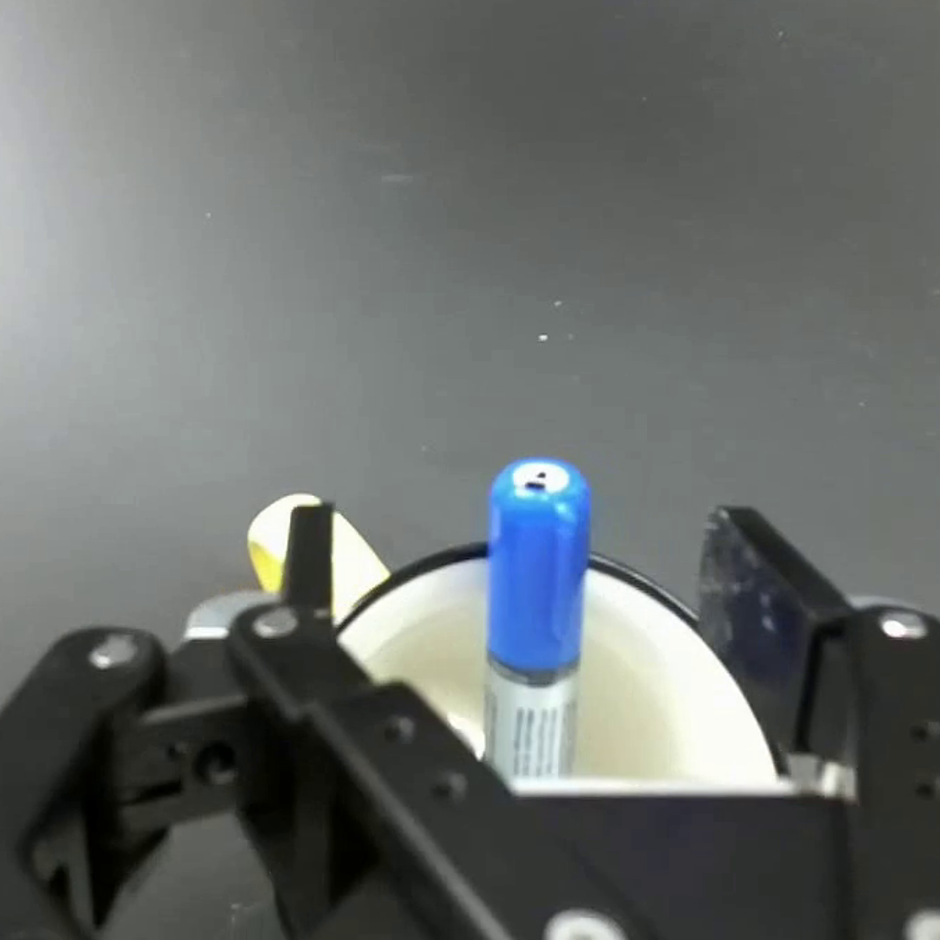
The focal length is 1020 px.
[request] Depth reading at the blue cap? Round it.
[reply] 6 inches
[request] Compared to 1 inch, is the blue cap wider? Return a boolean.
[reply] false
